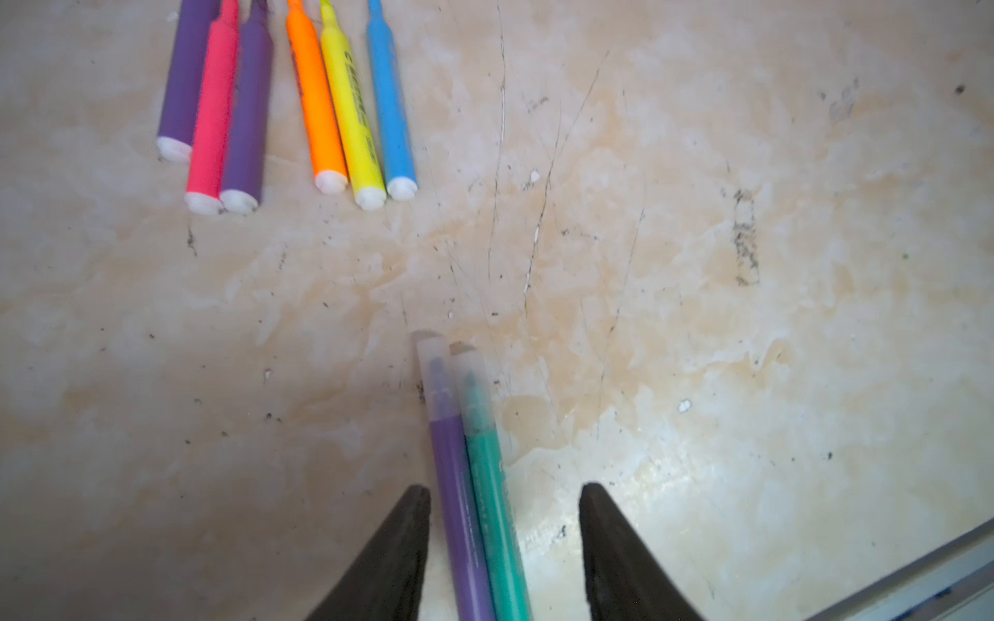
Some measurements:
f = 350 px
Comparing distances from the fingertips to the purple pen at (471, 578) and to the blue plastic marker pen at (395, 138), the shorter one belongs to the purple pen.
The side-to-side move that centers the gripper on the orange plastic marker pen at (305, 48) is 10.5 cm to the left.
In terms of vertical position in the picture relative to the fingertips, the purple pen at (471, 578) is further down.
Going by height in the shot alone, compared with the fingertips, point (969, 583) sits lower.
